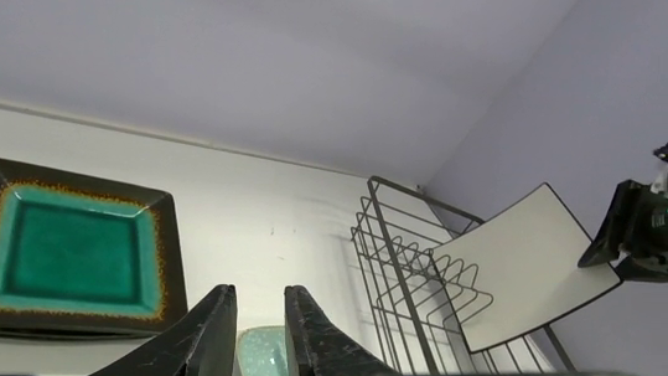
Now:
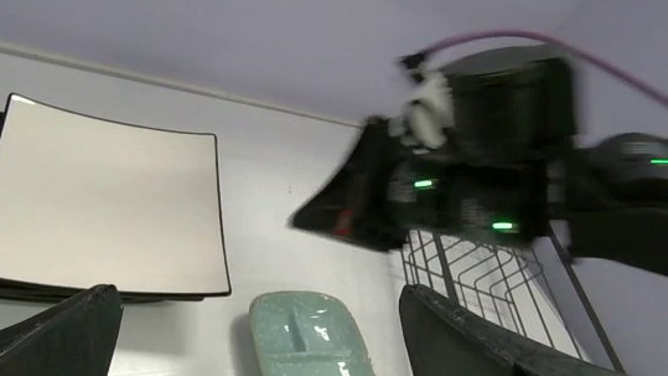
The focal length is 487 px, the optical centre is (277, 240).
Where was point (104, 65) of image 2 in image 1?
[93, 117]
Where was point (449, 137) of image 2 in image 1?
moved
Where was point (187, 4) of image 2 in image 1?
[173, 62]
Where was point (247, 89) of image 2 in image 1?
[228, 139]
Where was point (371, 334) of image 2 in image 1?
hidden
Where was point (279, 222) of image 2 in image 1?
[265, 263]
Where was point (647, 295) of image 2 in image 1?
[612, 325]
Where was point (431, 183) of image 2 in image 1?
moved
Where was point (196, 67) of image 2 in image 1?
[180, 119]
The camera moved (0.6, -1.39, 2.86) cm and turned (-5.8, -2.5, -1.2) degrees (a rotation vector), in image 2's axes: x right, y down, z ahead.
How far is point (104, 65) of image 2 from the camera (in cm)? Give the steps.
Match in image 1: (93, 117)
Lens distortion: small
With the camera's turn undone = (93, 117) rotated by (5.8, 2.5, 1.2) degrees = (115, 62)
Disparity in x = 115 - 104 = 11 px
Pixels from centre = 115 - 277 = -162 px
Depth = (focal length · move right - pixels from centre · move ahead) / disparity = (487 · 0.6 - (-162) · 2.86) / 11 = (292.2 - (-463.32)) / 11 = 755.52 / 11 = 68.7 cm
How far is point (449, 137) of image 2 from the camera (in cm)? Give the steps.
Match in image 1: it moved, so can't triangulate
Depth ≈ 27.7 cm
